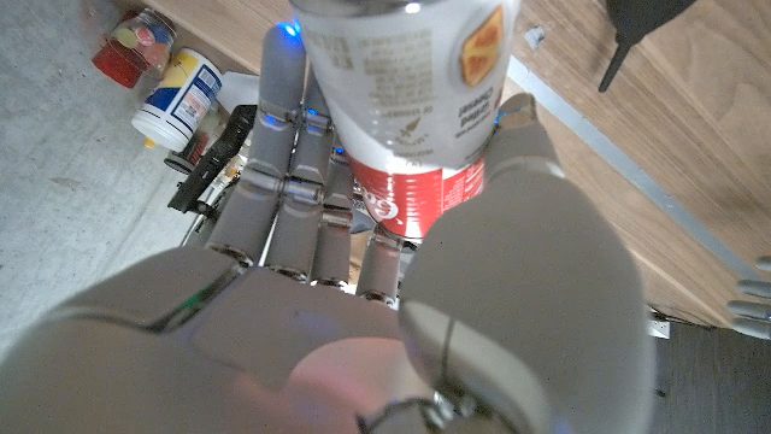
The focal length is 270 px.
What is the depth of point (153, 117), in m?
0.592
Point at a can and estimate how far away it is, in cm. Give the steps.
Position in the image: (172, 110)
Edge pixels: (153, 141), (208, 60)
Apparent size = √((208 − 153)² + (141 − 60)²) = 98 px
Physical size ≈ 22.1 cm
Distance from the camera = focal length × physical size / apparent size = 270 × 22.1 / 98 = 60.9 cm
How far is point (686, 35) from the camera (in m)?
0.195
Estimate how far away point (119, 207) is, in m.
0.971
